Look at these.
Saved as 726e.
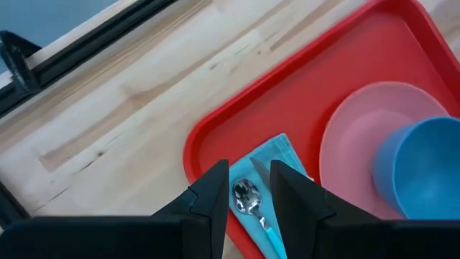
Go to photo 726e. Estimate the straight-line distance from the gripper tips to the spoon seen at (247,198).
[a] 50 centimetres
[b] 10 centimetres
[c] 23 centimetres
[c] 23 centimetres

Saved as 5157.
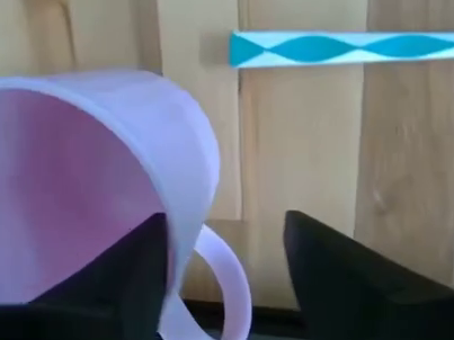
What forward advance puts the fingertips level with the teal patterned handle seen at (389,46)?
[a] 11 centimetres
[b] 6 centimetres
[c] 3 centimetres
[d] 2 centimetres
[b] 6 centimetres

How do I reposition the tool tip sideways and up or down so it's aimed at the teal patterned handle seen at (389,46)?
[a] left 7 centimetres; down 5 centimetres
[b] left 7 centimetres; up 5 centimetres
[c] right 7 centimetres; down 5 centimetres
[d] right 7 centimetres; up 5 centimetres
[d] right 7 centimetres; up 5 centimetres

